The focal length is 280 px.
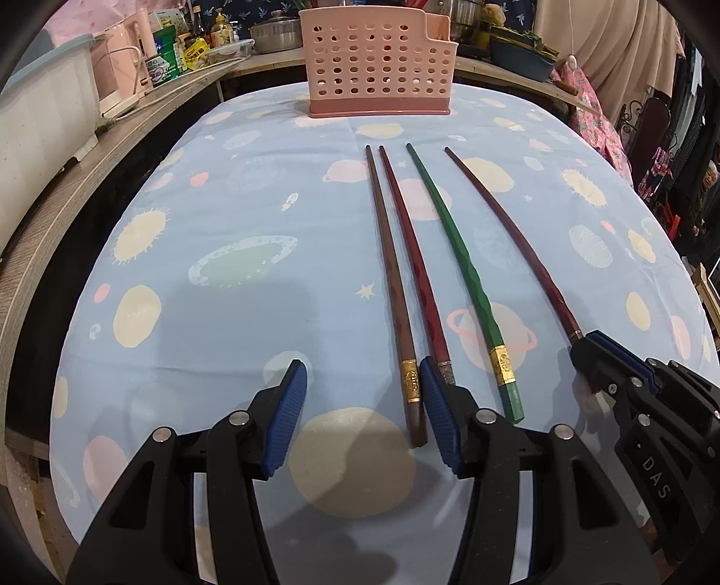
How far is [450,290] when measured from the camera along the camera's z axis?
148mm

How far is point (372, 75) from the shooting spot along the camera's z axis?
24.8cm

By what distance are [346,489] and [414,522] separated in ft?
0.111

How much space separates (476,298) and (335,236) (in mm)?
92

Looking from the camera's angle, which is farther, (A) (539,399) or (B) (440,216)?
(B) (440,216)

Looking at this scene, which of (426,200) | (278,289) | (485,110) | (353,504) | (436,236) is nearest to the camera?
(353,504)

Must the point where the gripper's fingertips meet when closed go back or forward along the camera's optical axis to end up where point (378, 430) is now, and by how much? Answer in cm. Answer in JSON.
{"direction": "back", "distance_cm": 2.1}

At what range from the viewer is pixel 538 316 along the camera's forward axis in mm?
138

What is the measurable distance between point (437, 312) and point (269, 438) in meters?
0.100

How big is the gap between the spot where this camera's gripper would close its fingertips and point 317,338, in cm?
2.5

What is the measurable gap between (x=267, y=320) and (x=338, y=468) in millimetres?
82

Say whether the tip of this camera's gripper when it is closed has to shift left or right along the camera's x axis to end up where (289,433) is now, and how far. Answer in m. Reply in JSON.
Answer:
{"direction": "left", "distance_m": 0.026}

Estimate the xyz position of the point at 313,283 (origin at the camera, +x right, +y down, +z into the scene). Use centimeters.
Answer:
(-2.6, -0.4, 15.2)

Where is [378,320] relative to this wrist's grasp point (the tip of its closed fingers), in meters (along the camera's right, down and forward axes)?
(0.009, -0.020, 0.009)

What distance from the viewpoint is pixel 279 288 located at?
0.495ft

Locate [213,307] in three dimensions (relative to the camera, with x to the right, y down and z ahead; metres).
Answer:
(-0.086, 0.009, 0.144)

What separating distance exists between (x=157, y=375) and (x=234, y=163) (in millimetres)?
205

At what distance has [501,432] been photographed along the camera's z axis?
0.066m

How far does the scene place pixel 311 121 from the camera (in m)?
0.278

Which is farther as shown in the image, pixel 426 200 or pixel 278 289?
pixel 426 200

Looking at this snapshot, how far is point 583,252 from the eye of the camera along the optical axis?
0.545 ft

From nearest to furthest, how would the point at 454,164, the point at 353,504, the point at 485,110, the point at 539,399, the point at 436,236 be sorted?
1. the point at 353,504
2. the point at 539,399
3. the point at 436,236
4. the point at 454,164
5. the point at 485,110

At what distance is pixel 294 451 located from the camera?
10.5cm

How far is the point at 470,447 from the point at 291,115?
0.373m

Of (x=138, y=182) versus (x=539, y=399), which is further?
(x=138, y=182)

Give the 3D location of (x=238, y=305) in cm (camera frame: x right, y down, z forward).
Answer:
(-6.9, 0.8, 14.5)

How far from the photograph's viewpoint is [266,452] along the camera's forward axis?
6.5 centimetres
